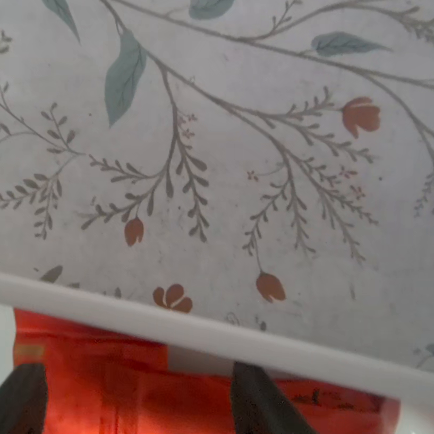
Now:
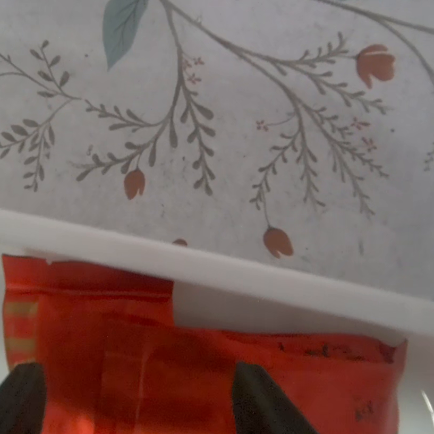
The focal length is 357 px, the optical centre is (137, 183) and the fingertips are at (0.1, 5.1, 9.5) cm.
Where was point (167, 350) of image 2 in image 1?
[160, 392]
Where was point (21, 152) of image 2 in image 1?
[32, 204]
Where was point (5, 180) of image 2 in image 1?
[17, 229]
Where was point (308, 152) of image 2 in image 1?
[297, 200]
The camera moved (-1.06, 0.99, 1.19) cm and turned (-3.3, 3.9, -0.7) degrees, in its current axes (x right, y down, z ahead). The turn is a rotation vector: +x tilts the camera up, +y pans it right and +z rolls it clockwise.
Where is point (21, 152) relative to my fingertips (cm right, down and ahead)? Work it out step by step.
Match in image 1: (32, 204)
Lens distortion: small, but non-square pixels can throw off triangulation
Depth by eye: about 13.7 cm
Right of the camera = (x - centre x) * depth / focal length = (21 - 137) * 13.7 / 357 = -4.5 cm
Down from the camera = (y - centre y) * depth / focal length = (152 - 183) * 13.7 / 357 = -1.2 cm
Offset = (right, down, depth) - fingertips = (-4.5, -1.2, 13.7) - (0.1, 5.1, 9.5) = (-4.6, -6.3, 4.2) cm
Is that point where the fingertips would close? no
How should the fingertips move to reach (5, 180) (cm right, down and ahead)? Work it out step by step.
Match in image 1: (17, 229)
Lens distortion: small, but non-square pixels can throw off triangulation
Depth by eye: about 13.6 cm
Right of the camera = (x - centre x) * depth / focal length = (5 - 137) * 13.6 / 357 = -5.0 cm
Down from the camera = (y - centre y) * depth / focal length = (180 - 183) * 13.6 / 357 = -0.1 cm
Offset = (right, down, depth) - fingertips = (-5.0, -0.1, 13.6) - (0.1, 5.1, 9.5) = (-5.1, -5.2, 4.1) cm
Is that point where the fingertips would close? no
